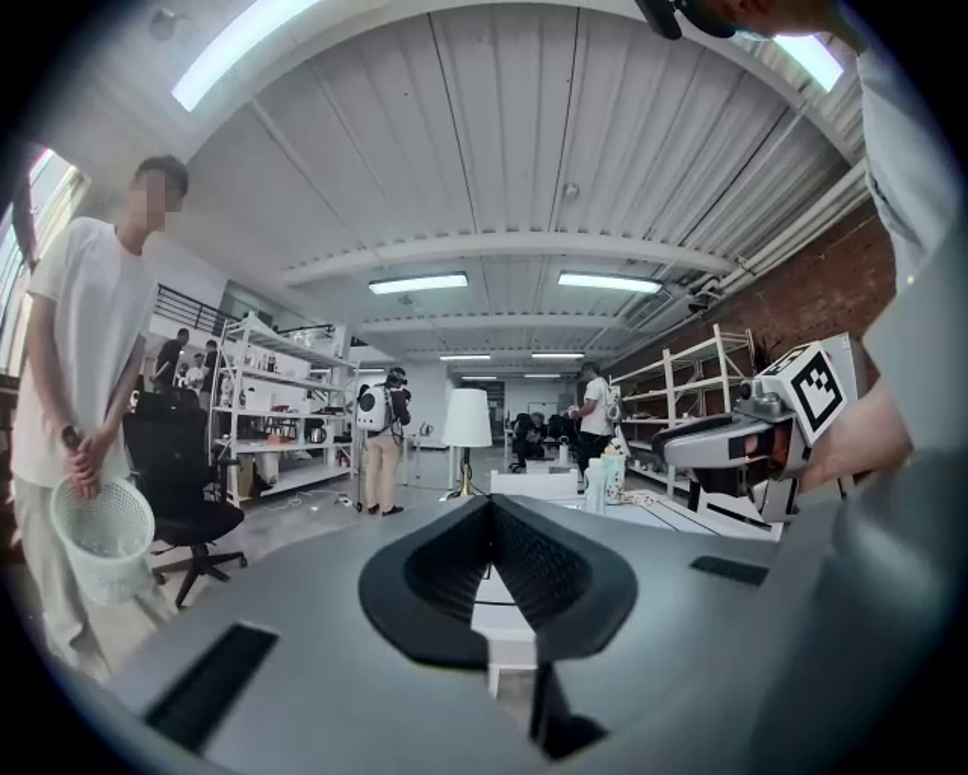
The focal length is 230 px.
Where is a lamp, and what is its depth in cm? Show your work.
Location: (469, 418)
Edge pixels: (443, 442), (490, 442)
Size in pixels = 490 - 443 = 47 px
Physical size ≈ 14.1 cm
Distance = focal length * physical size / size in pixels = 230 * 14.1 / 47 = 69.0 cm
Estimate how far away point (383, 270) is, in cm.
264.7
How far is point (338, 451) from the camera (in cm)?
344.5
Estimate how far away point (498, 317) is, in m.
4.042
